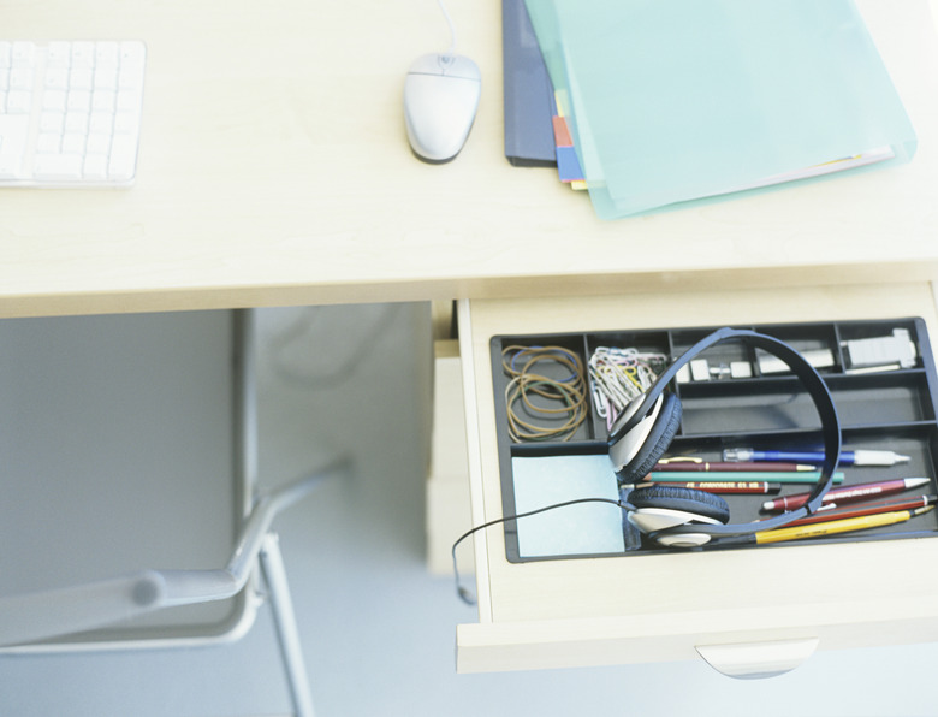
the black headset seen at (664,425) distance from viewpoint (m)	0.78
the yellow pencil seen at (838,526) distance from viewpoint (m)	0.83
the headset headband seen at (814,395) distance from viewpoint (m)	0.82
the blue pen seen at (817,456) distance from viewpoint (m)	0.86
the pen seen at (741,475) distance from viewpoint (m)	0.85
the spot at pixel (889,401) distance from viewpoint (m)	0.89
